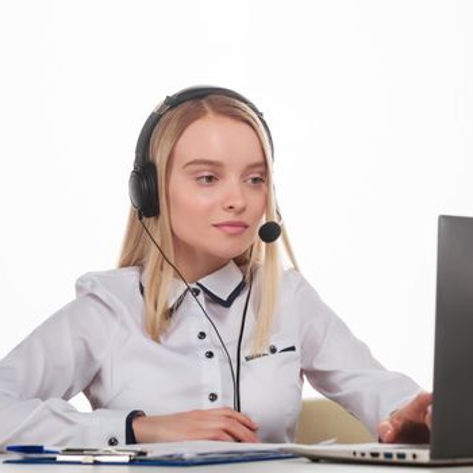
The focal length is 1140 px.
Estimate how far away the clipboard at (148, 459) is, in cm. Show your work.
Edge pixels: (14, 456), (293, 457)
True span across the view ≈ 30.2 cm
Apparent span = √((293 − 14)² + (457 − 456)²) = 279 px
Depth = focal length × true span ÷ apparent span = 1140 × 30.2 ÷ 279 = 123.4 cm
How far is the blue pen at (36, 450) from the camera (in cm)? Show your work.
Edge pixels: (5, 449), (59, 450)
True span across the view ≈ 6.3 cm
Apparent span = √((59 − 5)² + (450 − 449)²) = 54 px
Depth = focal length × true span ÷ apparent span = 1140 × 6.3 ÷ 54 = 133.0 cm
